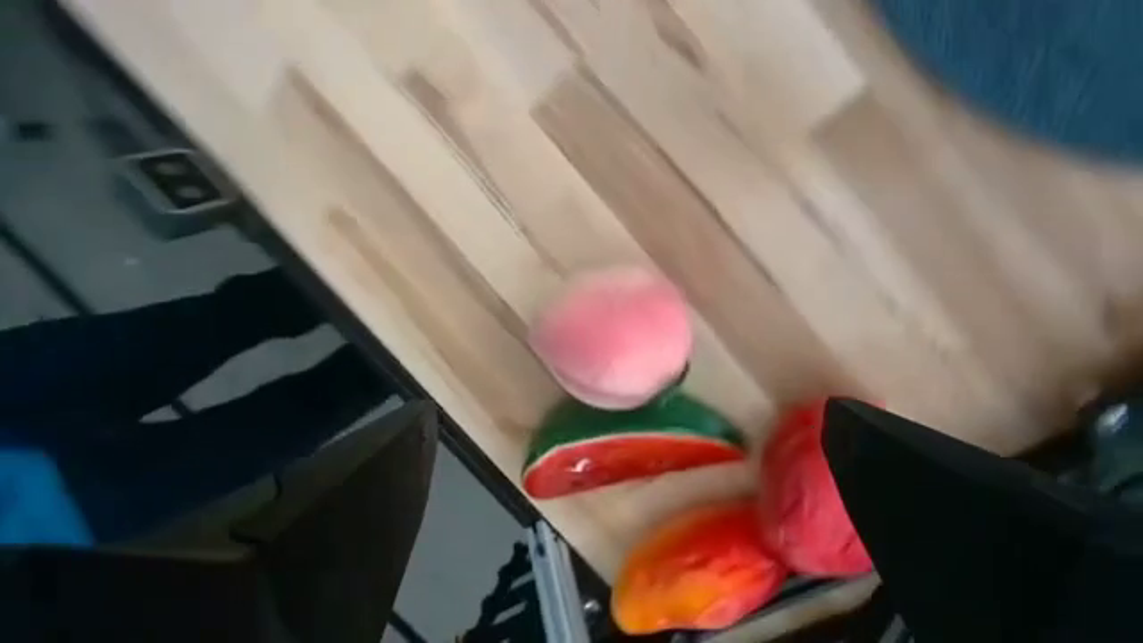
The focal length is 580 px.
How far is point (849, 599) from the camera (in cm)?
37.0
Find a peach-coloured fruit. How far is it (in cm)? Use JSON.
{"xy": [615, 336], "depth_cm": 27.8}
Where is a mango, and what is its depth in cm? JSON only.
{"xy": [702, 563], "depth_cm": 33.3}
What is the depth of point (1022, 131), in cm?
25.0
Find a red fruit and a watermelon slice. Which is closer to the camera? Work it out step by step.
Red fruit: at (808, 490), depth ~ 29.0 cm
Watermelon slice: at (629, 445), depth ~ 33.8 cm
Comparison: 29.0 < 33.8
Closer: red fruit
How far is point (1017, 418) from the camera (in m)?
0.302
